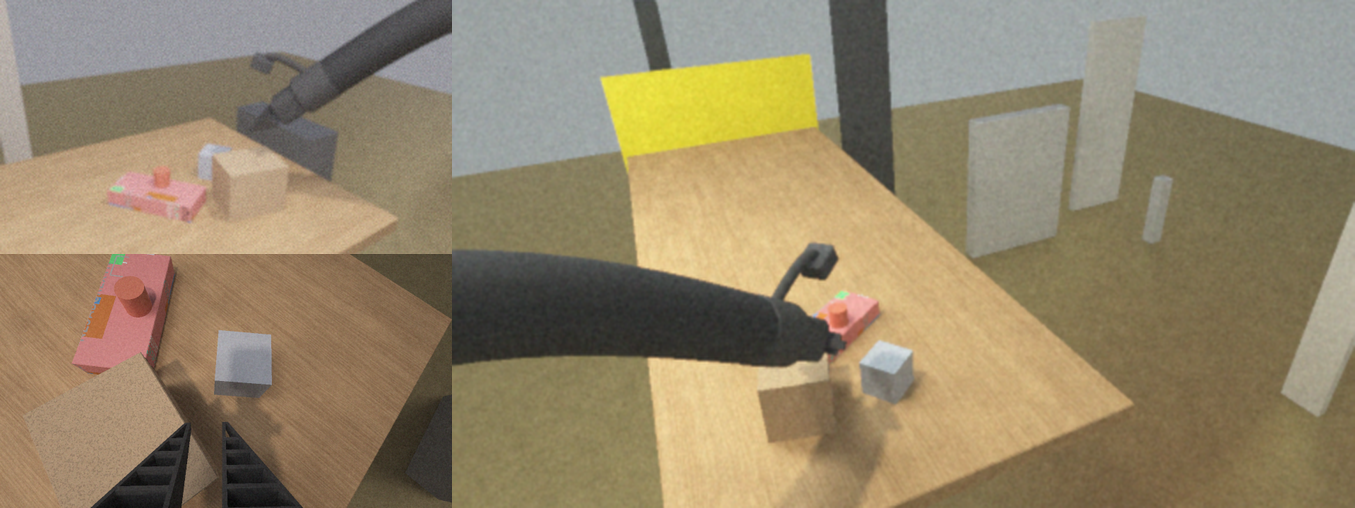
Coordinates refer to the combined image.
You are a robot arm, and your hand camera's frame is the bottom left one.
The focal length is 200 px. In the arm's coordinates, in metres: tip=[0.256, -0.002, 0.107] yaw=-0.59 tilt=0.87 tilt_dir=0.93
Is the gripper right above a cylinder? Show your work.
Cylinder: pixel (133, 296)
Where the gripper would land, going straight down: (209, 437)
Error right in the picture ~ -0.081 m
Error up in the picture ~ 0.142 m
Picture right, in the arm's axes = (cos(yaw), sin(yaw)) = (cos(-0.59), sin(-0.59)) = (0.831, -0.556)
Picture up, in the arm's axes = (-sin(yaw), cos(yaw)) = (0.556, 0.831)
Move = error right * picture right + error up * picture up = -0.081 * (0.831, -0.556) + 0.142 * (0.556, 0.831) = (0.012, 0.163) m
New position = tip + move = (0.256, -0.002) + (0.012, 0.163) = (0.268, 0.161) m
Length of the move = sqrt(0.012**2 + 0.163**2) = 0.163 m
Lined up (within 0.02 m)? 0.163 >= 0.02, so no
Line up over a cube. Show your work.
Cube: pixel (243, 364)
Where the gripper would land, going straight down: (209, 437)
Error right in the picture ~ 0.035 m
Error up in the picture ~ 0.069 m
Picture right, in the arm's axes = (cos(yaw), sin(yaw)) = (cos(-0.59), sin(-0.59)) = (0.831, -0.556)
Picture up, in the arm's axes = (-sin(yaw), cos(yaw)) = (0.556, 0.831)
Move = error right * picture right + error up * picture up = 0.035 * (0.831, -0.556) + 0.069 * (0.556, 0.831) = (0.067, 0.038) m
New position = tip + move = (0.256, -0.002) + (0.067, 0.038) = (0.323, 0.036) m
Length of the move = sqrt(0.067**2 + 0.038**2) = 0.077 m
Lined up to begin with (within 0.02 m)? 0.077 >= 0.02, so no
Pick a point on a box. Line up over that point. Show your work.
Box: pixel (111, 433)
Where the gripper would land, going straight down: (209, 437)
Error right in the picture ~ -0.068 m
Error up in the picture ~ -0.001 m
Picture right, in the arm's axes = (cos(yaw), sin(yaw)) = (cos(-0.59), sin(-0.59)) = (0.831, -0.556)
Picture up, in the arm's axes = (-sin(yaw), cos(yaw)) = (0.556, 0.831)
Move = error right * picture right + error up * picture up = -0.068 * (0.831, -0.556) + (-0.001) * (0.556, 0.831) = (-0.057, 0.037) m
New position = tip + move = (0.256, -0.002) + (-0.057, 0.037) = (0.199, 0.035) m
Length of the move = sqrt((-0.057)**2 + 0.037**2) = 0.068 m
Lined up to begin with (within 0.02 m)? 0.068 >= 0.02, so no
